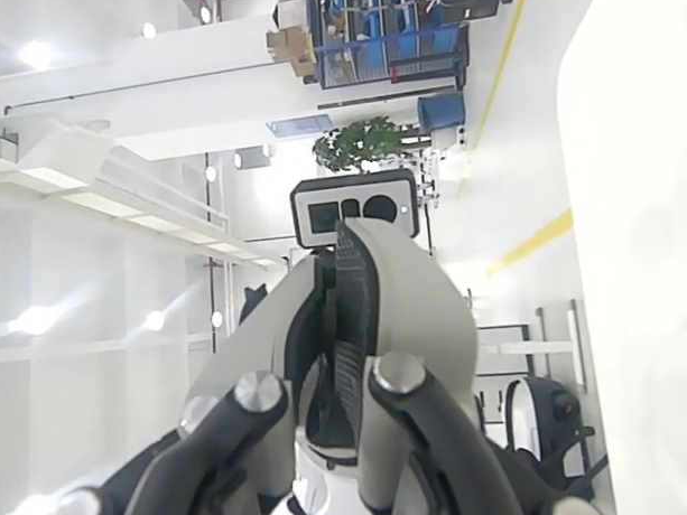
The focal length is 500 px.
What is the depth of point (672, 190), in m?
0.334
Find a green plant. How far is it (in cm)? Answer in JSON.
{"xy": [370, 141], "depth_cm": 600.0}
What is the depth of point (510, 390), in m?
2.959
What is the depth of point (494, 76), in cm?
398.6
